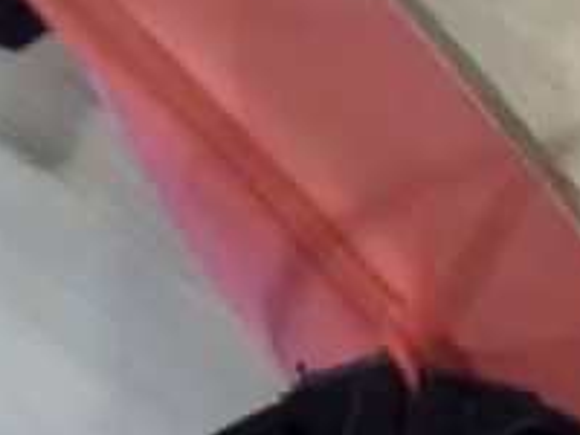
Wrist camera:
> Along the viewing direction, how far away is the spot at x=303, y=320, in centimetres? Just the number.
23.1
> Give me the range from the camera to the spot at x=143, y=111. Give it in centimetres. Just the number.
23.2
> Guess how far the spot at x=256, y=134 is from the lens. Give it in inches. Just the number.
9.0
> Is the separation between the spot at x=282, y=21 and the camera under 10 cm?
No
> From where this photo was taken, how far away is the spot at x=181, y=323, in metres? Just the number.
0.341
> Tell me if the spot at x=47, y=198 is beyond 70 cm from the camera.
No
